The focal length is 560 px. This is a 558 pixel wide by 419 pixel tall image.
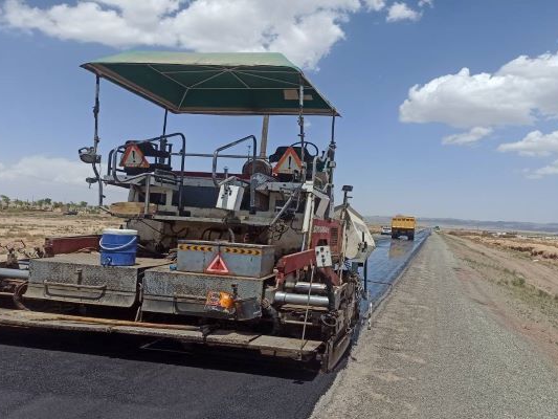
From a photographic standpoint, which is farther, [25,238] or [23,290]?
[25,238]

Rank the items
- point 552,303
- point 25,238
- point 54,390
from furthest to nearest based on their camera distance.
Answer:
point 25,238 → point 552,303 → point 54,390

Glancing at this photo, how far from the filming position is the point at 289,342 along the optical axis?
18.5ft

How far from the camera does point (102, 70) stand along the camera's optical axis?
7226 millimetres

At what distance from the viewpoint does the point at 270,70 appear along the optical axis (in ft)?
22.7

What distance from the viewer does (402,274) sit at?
20327mm

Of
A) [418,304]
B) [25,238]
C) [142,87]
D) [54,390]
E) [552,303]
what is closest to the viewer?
[54,390]

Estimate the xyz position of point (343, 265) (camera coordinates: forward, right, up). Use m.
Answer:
(9.61, 1.10, -0.95)

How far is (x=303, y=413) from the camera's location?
4.90 meters

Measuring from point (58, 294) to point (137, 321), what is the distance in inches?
36.1

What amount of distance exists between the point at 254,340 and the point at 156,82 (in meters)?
4.47

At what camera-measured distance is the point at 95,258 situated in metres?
6.91

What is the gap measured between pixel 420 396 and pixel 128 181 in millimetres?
4205

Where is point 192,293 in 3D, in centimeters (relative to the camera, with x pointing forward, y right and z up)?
(582, -90, -87)

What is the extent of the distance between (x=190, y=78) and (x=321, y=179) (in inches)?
97.0

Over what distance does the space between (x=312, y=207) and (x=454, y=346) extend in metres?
3.47

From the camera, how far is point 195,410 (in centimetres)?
466

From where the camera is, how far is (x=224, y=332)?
19.0ft

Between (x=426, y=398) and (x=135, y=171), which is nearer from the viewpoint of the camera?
(x=426, y=398)

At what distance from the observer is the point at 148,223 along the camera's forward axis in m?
7.67

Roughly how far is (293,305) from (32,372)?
2629 millimetres

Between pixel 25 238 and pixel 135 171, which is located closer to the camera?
pixel 135 171

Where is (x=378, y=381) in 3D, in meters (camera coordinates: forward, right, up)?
(6.24, 1.09, -1.90)
